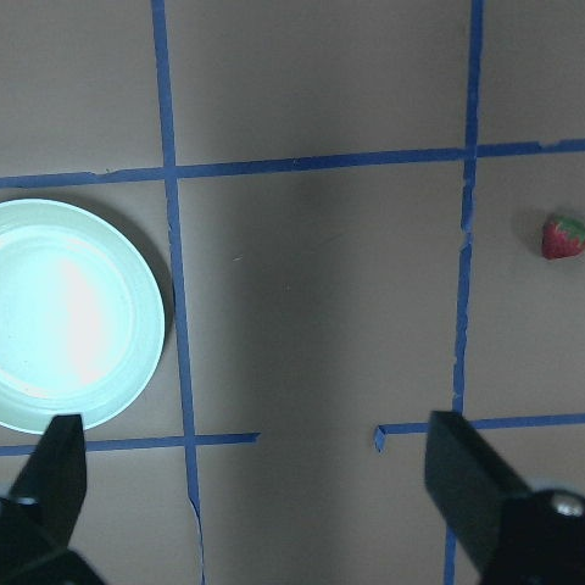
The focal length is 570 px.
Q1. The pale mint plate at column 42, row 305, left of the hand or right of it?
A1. left

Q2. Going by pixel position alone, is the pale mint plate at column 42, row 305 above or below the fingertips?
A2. above

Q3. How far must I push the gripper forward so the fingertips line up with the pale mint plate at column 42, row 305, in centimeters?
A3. 31.1

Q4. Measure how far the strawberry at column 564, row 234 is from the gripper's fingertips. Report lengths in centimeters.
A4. 39.2

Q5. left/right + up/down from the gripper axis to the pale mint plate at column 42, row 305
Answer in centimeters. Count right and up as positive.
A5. (-16.1, -3.9)

